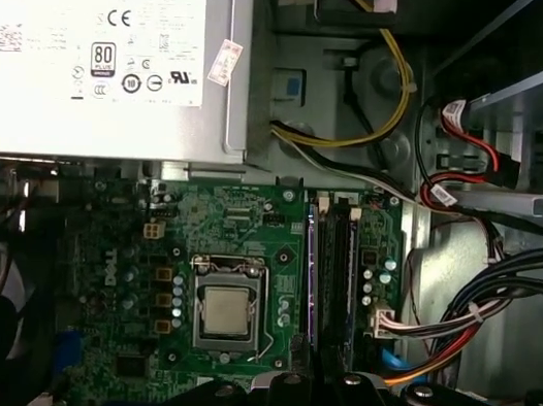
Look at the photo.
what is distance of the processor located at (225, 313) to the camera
roughly 0.282 meters

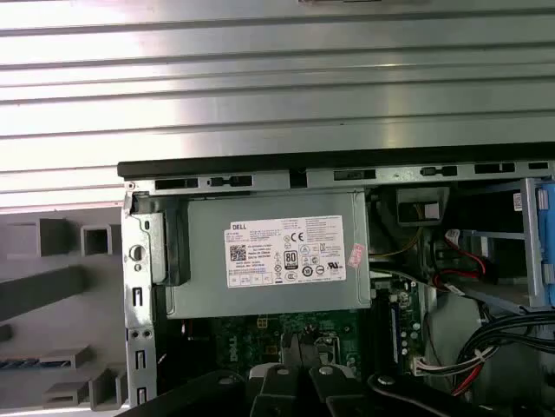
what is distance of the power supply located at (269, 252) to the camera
roughly 0.224 meters

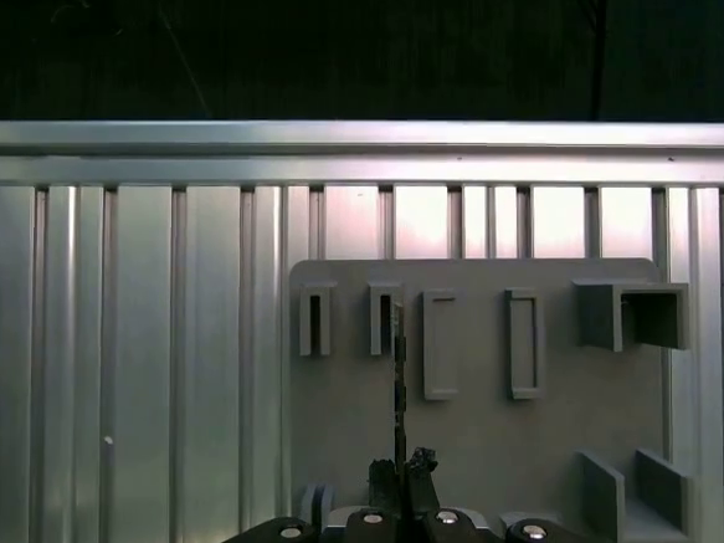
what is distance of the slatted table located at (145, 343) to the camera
roughly 0.278 meters

